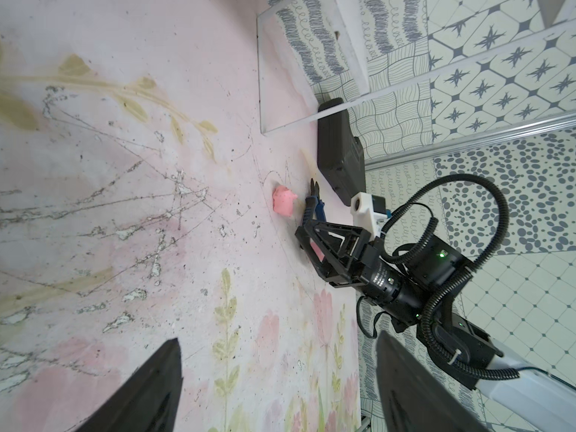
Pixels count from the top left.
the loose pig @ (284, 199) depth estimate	0.384 m
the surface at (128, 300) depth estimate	0.186 m
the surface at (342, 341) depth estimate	0.586 m
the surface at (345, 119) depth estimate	0.630 m
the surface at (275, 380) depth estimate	0.339 m
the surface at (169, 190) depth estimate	0.230 m
